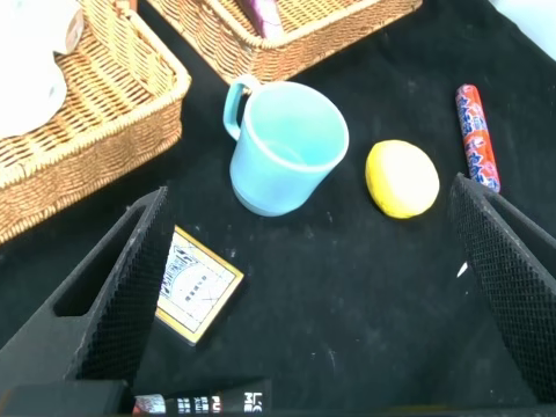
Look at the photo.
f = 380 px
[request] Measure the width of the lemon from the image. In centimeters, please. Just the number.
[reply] 6.3
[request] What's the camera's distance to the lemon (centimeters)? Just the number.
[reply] 34.6
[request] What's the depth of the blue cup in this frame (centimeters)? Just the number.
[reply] 32.7
